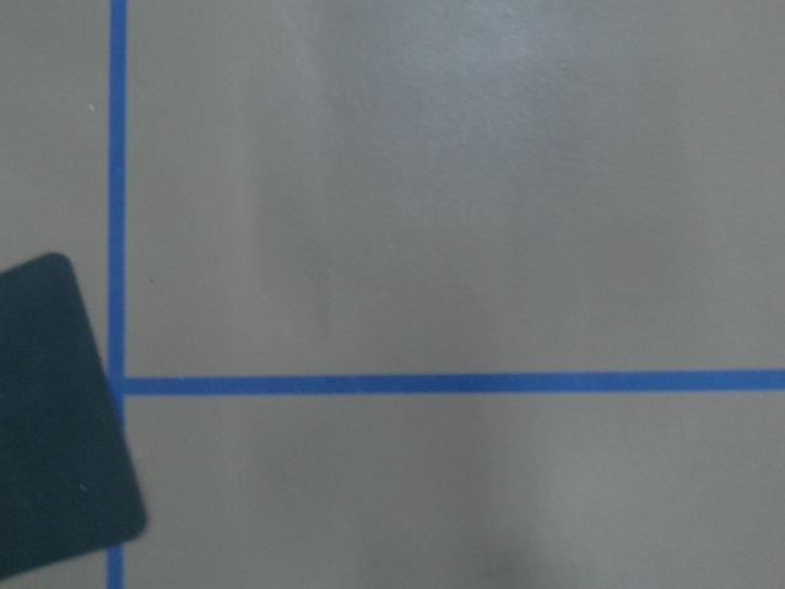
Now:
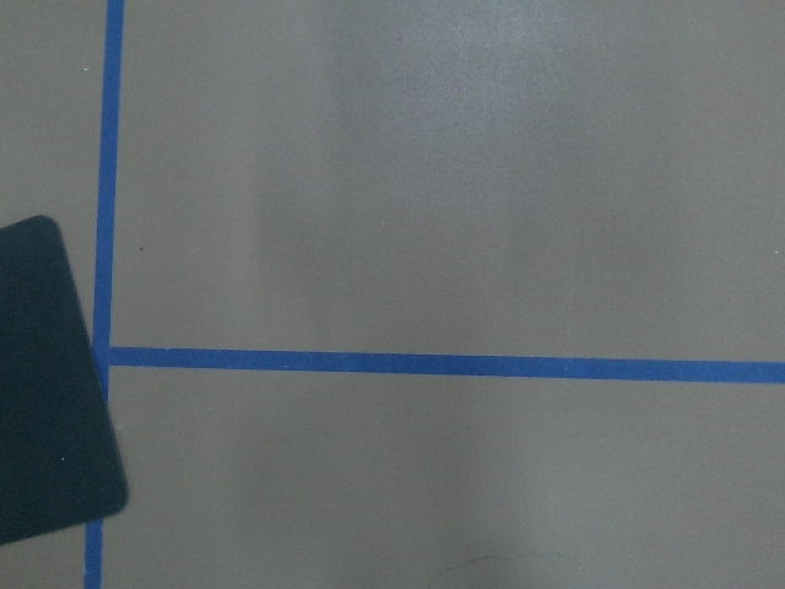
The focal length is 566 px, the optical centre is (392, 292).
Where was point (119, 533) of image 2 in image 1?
[140, 557]
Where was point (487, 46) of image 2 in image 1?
[489, 64]
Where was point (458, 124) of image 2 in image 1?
[462, 145]
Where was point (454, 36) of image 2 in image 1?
[455, 55]
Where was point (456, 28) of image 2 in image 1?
[457, 48]
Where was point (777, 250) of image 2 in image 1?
out of view
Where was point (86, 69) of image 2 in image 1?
[90, 103]
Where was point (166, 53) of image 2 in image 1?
[168, 84]
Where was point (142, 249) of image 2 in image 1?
[153, 281]
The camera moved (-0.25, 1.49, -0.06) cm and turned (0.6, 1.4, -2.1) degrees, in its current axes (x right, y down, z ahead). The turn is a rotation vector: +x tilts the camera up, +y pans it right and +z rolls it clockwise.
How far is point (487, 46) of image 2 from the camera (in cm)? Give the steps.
In image 1: (489, 64)
Lens distortion: small
Corrected for the turn = (489, 64) rotated by (-0.6, -1.4, 2.1) degrees = (483, 75)
Parallax in y = 75 − 46 = 29 px
Pixels from centre = 75 − 292 = -217 px
Depth = (focal length × move down − pixels from centre × move ahead) ÷ parallax = (566 × 1.49 − (-217) × (-0.06)) ÷ 29 = (843.34 − 13.02) ÷ 29 = 830.32 ÷ 29 = 28.6 cm
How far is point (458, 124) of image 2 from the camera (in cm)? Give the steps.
In image 1: (462, 145)
Lens distortion: small
Corrected for the turn = (462, 145) rotated by (-0.6, -1.4, 2.1) degrees = (453, 154)
Parallax in y = 154 − 124 = 30 px
Pixels from centre = 154 − 292 = -138 px
Depth = (focal length × move down − pixels from centre × move ahead) ÷ parallax = (566 × 1.49 − (-138) × (-0.06)) ÷ 30 = (843.34 − 8.28) ÷ 30 = 835.06 ÷ 30 = 27.8 cm
